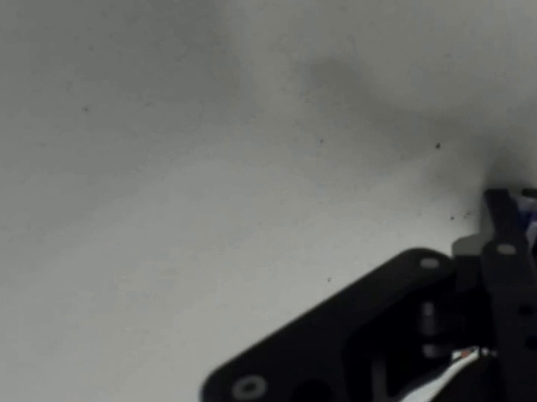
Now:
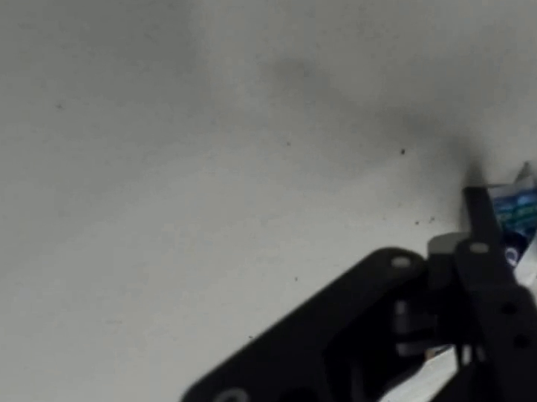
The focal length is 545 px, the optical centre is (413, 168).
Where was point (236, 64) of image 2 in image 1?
[269, 64]
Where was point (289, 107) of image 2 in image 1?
[322, 105]
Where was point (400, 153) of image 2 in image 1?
[435, 147]
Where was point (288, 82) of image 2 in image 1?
[321, 80]
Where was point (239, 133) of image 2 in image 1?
[271, 133]
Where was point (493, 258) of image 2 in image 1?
on the gripper
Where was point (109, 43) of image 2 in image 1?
[139, 45]
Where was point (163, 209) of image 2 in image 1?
[192, 212]
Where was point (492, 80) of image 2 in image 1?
[524, 73]
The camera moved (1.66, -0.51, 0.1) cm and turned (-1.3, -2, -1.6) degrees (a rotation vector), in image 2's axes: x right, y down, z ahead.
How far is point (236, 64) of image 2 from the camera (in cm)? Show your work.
In image 1: (269, 64)
Lens distortion: small
With the camera's turn undone = (269, 64) rotated by (1.3, 2, 1.6) degrees = (292, 48)
Disparity in x = 292 - 236 = 56 px
Pixels from centre = 292 - 413 = -121 px
Depth = (focal length · move right - pixels from centre · move ahead) / disparity = (545 · 1.66 - (-121) · 0.1) / 56 = (904.7 - (-12.1)) / 56 = 916.8 / 56 = 16.4 cm
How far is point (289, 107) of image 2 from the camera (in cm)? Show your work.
In image 1: (322, 105)
Lens distortion: small
With the camera's turn undone = (322, 105) rotated by (1.3, 2, 1.6) degrees = (343, 91)
Disparity in x = 343 - 289 = 54 px
Pixels from centre = 343 - 413 = -70 px
Depth = (focal length · move right - pixels from centre · move ahead) / disparity = (545 · 1.66 - (-70) · 0.1) / 54 = (904.7 - (-7)) / 54 = 911.7 / 54 = 16.9 cm
